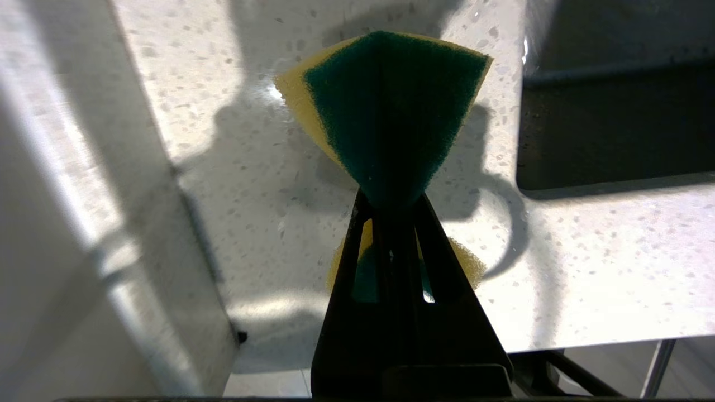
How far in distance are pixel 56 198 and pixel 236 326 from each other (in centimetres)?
11.8

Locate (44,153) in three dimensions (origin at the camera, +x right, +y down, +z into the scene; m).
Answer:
(-0.105, -0.017, 0.121)

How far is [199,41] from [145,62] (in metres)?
0.025

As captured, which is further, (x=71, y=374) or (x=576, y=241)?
(x=576, y=241)

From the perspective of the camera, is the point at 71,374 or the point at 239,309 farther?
the point at 239,309

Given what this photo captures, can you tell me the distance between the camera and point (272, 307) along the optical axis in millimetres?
207

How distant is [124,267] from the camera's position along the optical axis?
144 millimetres

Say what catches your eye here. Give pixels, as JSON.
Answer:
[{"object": "sponge", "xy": [385, 118]}]

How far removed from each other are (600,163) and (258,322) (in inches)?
8.01

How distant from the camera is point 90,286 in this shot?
134 millimetres

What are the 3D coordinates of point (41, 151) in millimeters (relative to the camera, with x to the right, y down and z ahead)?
(-105, -18, 120)

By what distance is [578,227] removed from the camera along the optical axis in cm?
18.2

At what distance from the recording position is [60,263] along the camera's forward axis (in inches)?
4.87

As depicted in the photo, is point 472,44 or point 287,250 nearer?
point 472,44

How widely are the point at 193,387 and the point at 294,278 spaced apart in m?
0.070

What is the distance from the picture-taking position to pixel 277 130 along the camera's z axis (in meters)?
0.164

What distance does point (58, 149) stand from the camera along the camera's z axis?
12.3cm

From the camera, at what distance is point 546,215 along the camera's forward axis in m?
0.180
